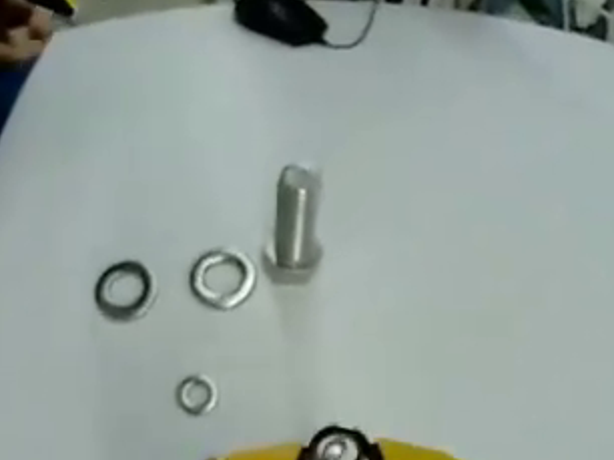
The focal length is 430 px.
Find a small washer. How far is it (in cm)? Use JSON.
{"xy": [221, 258], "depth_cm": 23.3}
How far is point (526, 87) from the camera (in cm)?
39.7
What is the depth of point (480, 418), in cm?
19.6
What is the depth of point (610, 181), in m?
0.325
